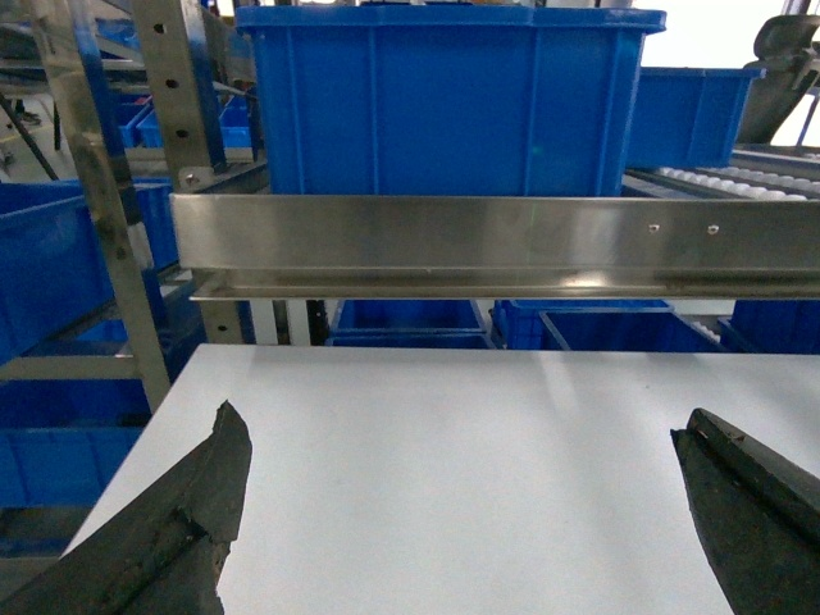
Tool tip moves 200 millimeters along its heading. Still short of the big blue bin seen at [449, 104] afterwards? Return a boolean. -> true
